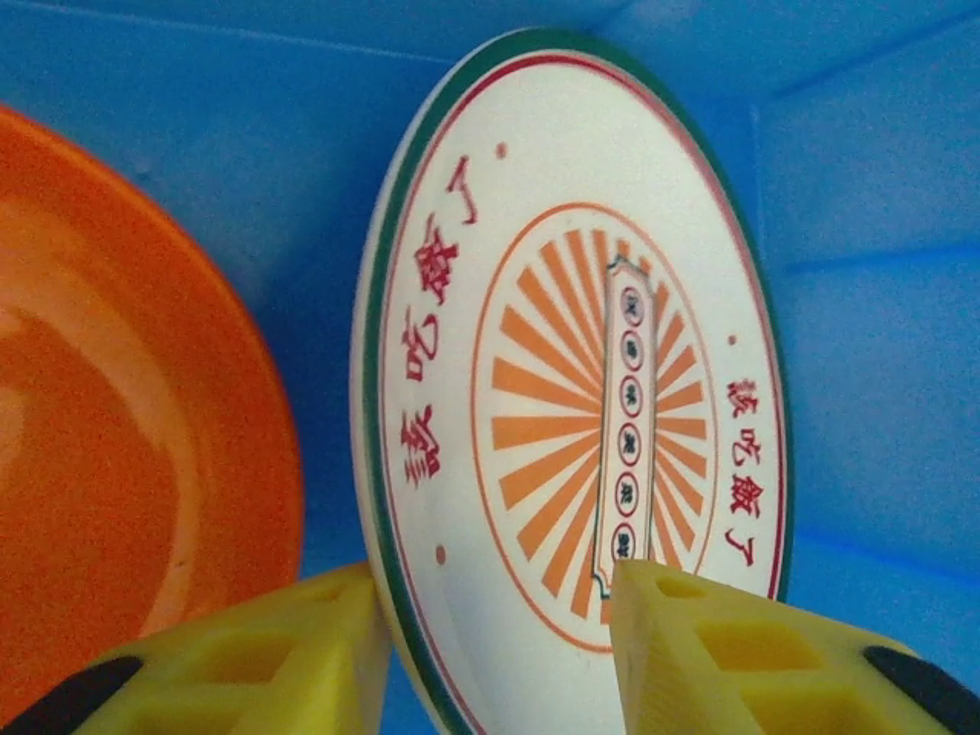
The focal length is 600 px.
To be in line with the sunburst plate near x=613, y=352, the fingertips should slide 28mm to the right.
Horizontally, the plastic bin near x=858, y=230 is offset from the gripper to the right.
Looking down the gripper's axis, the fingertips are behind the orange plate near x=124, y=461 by 22mm.
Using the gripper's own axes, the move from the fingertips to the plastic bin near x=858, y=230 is 110mm to the right, 30mm up and 114mm forward.
